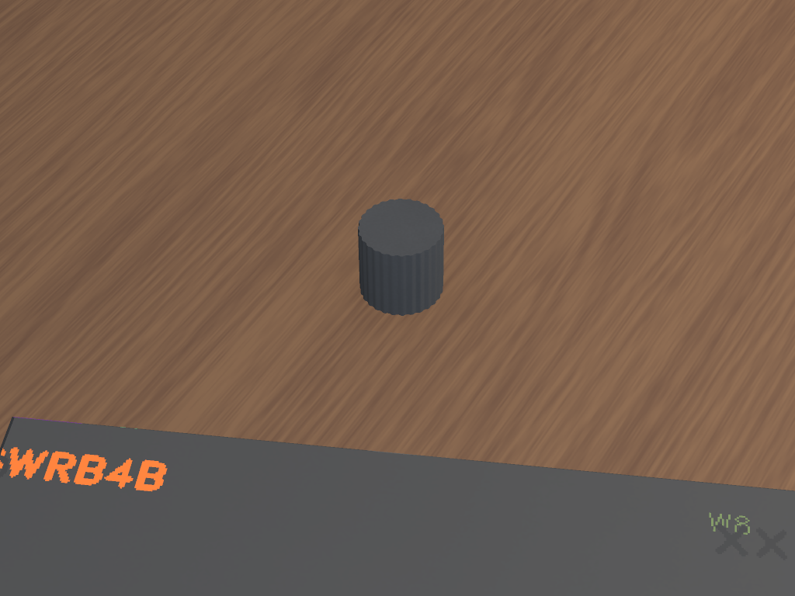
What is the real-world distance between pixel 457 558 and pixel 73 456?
0.223 ft

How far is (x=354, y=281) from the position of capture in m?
0.565

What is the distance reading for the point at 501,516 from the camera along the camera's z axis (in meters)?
0.291

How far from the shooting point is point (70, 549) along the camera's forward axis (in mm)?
287

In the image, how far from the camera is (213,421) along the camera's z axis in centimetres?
52.3

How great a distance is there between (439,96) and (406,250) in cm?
11.1

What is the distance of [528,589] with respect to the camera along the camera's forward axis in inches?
11.03

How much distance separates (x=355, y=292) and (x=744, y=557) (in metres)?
0.289

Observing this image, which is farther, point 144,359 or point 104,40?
point 104,40

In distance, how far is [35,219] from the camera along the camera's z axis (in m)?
0.587

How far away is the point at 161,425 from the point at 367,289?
0.079m

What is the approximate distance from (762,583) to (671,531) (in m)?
0.017

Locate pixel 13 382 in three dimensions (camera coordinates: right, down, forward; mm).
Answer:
(-115, 25, 535)

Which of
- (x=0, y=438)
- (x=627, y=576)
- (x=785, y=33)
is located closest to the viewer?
(x=627, y=576)

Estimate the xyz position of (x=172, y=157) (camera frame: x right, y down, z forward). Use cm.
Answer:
(-7.7, -4.8, 60.9)

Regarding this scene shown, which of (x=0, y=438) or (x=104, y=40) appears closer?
(x=0, y=438)

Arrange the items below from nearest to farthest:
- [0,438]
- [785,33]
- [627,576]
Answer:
1. [627,576]
2. [0,438]
3. [785,33]

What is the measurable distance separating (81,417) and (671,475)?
0.173m

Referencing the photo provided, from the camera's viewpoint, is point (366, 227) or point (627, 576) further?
point (366, 227)

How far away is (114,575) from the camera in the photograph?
283 mm

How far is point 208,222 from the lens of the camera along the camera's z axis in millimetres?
585

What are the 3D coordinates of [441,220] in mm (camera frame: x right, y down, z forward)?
(13, -24, 548)

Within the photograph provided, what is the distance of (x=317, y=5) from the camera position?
672 millimetres
